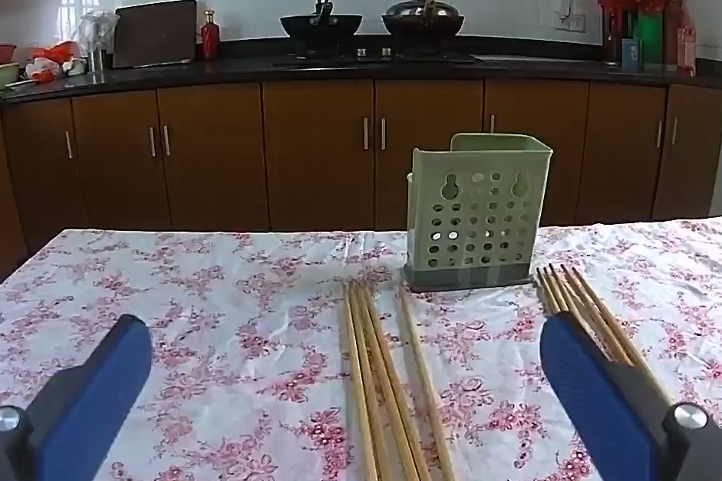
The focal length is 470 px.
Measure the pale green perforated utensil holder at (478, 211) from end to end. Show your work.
Real size ≈ 15.1 cm
Edges: (474, 288), (482, 133)
Size in the image = √((482 - 474)² + (288 - 133)²) = 155 px
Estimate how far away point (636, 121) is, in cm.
150.0
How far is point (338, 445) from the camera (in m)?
0.257
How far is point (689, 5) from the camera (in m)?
1.632
